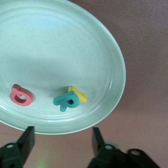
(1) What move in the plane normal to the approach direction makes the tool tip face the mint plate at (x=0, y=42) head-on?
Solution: left: 2.7 inches, then up: 4.4 inches
